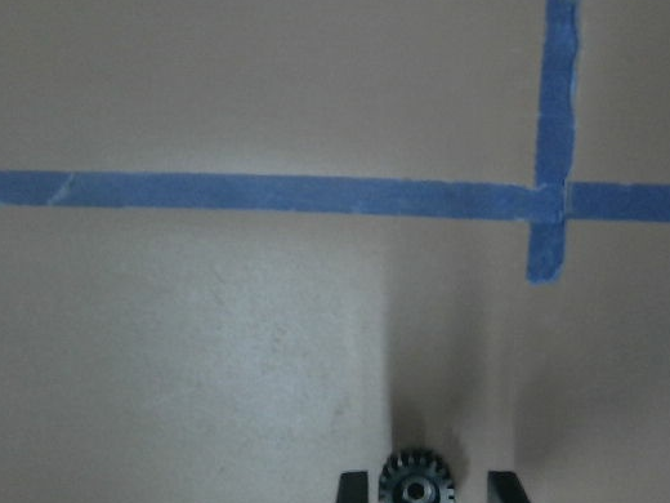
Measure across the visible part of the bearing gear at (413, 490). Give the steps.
Actual span ~ 2.2 cm
Edge pixels: (379, 490), (454, 490)
Span in pixels = 454 - 379 = 75 px
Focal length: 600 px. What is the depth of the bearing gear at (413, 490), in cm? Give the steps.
Distance from the camera = focal length * actual span / span in pixels = 600 * 2.2 / 75 = 17.6 cm
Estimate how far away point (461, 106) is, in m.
0.161
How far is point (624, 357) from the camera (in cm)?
16.7
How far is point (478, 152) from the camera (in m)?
0.163
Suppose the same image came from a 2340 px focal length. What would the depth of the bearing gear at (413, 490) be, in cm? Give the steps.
Distance from the camera = focal length * actual span / span in pixels = 2340 * 2.2 / 75 = 68.6 cm
